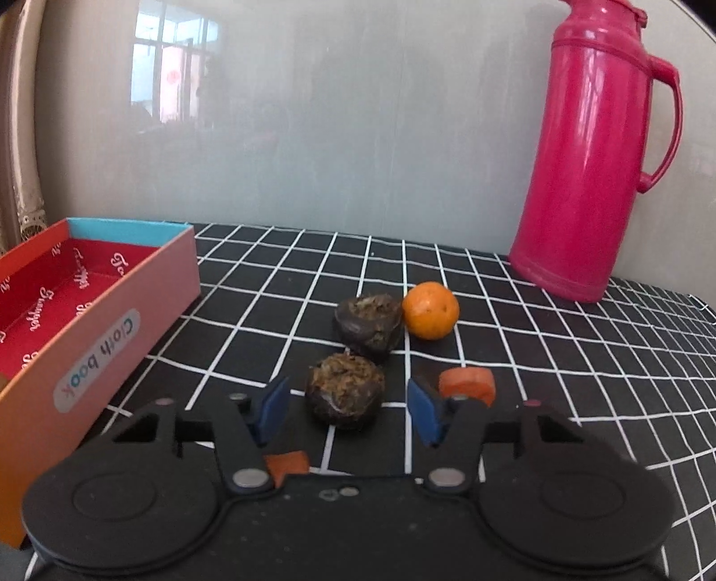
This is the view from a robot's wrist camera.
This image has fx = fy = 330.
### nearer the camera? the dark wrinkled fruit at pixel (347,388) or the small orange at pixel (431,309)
The dark wrinkled fruit.

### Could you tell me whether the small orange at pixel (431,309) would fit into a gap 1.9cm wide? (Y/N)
N.

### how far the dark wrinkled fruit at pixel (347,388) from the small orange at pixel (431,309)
8cm.

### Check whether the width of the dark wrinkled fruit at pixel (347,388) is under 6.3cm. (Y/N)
Y.

